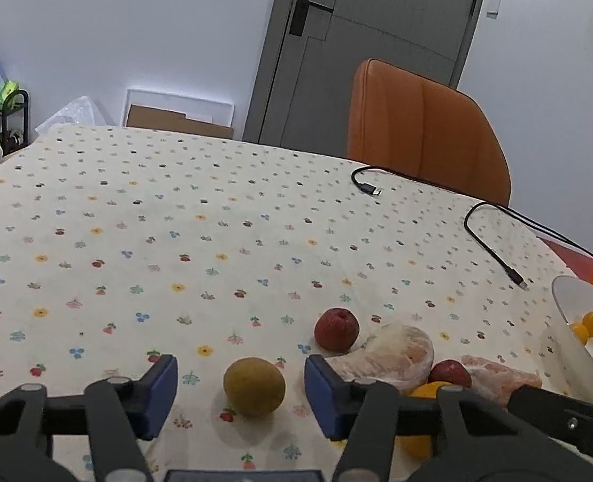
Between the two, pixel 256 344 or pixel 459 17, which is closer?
pixel 256 344

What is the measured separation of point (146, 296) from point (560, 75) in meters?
1.400

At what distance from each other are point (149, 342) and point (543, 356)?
0.292 metres

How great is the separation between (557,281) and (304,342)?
0.867ft

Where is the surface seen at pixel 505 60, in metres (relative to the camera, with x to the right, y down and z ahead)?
(0.846, -0.720, 1.312)

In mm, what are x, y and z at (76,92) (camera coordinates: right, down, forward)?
(-905, -652, 1417)

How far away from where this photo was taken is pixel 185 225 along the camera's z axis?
0.934ft

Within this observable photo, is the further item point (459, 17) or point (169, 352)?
point (459, 17)

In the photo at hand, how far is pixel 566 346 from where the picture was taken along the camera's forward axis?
0.817 feet

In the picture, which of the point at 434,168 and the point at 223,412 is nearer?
the point at 223,412

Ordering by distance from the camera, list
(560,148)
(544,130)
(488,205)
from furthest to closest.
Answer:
(544,130) > (560,148) > (488,205)

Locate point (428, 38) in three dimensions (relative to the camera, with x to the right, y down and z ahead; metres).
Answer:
(0.600, -0.885, 1.524)

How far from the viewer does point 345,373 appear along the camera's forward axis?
184mm

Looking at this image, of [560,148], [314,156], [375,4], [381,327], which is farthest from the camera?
[375,4]

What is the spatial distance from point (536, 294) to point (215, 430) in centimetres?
36.3

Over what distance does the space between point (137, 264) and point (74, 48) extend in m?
1.586

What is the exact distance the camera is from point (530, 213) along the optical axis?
1.159 metres

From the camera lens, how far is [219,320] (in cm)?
21.0

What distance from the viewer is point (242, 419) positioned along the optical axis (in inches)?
6.31

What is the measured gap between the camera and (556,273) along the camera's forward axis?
0.449m

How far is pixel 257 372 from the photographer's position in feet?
0.527

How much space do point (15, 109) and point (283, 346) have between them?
1711 mm

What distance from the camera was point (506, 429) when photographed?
0.243 ft
